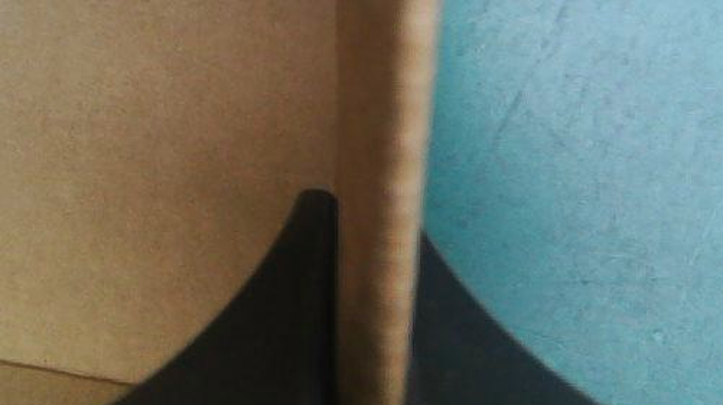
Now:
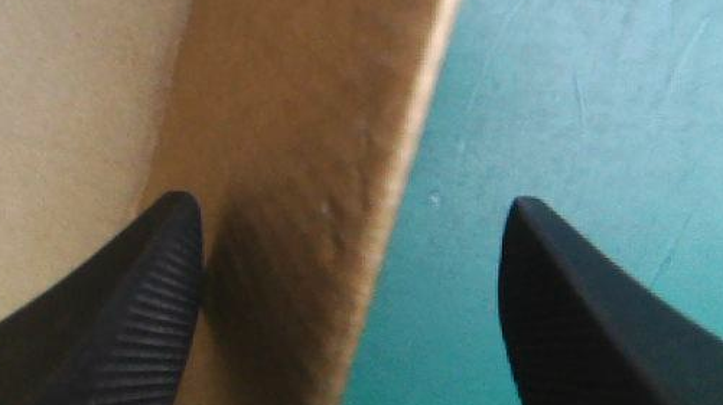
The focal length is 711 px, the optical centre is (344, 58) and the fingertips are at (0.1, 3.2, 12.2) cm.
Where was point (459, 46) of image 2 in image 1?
[682, 212]
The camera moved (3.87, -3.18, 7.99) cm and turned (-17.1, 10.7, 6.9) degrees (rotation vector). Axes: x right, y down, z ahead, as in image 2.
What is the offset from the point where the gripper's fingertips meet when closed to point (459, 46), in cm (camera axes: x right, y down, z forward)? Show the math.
Match in image 1: (682, 212)
Lens distortion: small
Without the rotation = (682, 212) rotated by (17.1, -10.7, -6.9) degrees = (530, -37)
Parallax in y = -37 − 46 = -83 px
Pixels from centre = -37 − 58 = -95 px
Depth = (focal length × move down − pixels from centre × move ahead) ÷ parallax = (711 × (-3.18) − (-95) × 7.99) ÷ (-83) = (-2260.98 − (-759.05)) ÷ (-83) = -1501.93 ÷ (-83) = 18.1 cm
Right of the camera = (x − centre x) × depth ÷ focal length = (459 − 344) × 18.1 ÷ 711 = 2.9 cm
Down from the camera = (y − centre y) × depth ÷ focal length = (46 − 58) × 18.1 ÷ 711 = -0.3 cm
From the fingertips = (right, down, depth) − fingertips = (2.9, -0.3, 18.1) − (0.1, 3.2, 12.2) = (2.8, -3.5, 5.9) cm
Between the fingers? no
